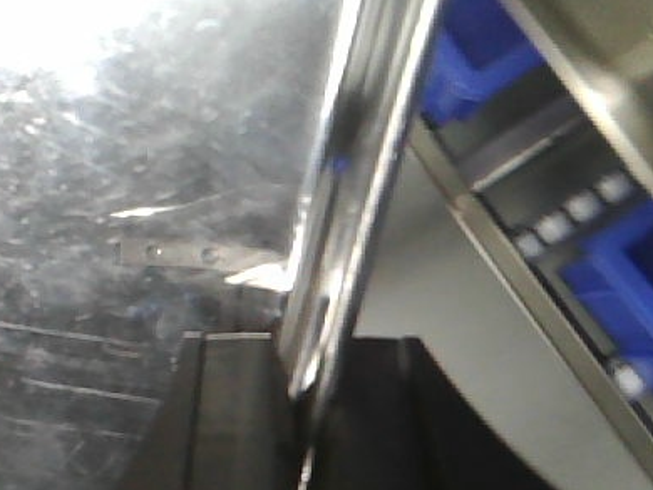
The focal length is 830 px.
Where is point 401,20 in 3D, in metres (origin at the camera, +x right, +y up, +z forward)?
(0.010, 0.031, 0.111)

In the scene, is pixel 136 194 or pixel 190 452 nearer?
pixel 190 452

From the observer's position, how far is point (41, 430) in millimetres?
147

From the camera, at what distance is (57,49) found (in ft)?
0.41

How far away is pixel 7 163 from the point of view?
132 mm

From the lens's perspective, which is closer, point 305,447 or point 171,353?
point 305,447

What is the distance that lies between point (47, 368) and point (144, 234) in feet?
0.10

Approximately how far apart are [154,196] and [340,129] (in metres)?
0.03

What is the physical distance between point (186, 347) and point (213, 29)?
47 millimetres

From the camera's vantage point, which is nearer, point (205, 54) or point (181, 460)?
point (181, 460)

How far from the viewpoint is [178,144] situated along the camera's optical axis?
5.04 inches

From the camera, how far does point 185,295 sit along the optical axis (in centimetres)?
13.4

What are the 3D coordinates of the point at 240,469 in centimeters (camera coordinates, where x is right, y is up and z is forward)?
(-0.9, -2.2, 8.5)

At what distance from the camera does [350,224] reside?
0.378ft

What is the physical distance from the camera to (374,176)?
11.3 cm

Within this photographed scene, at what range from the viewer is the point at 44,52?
0.411 feet

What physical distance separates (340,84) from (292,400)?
0.05 metres

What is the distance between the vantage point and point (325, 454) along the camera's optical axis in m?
0.09

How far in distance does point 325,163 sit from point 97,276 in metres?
0.04

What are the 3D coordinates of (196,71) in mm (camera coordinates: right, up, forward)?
(-20, 26, 124)
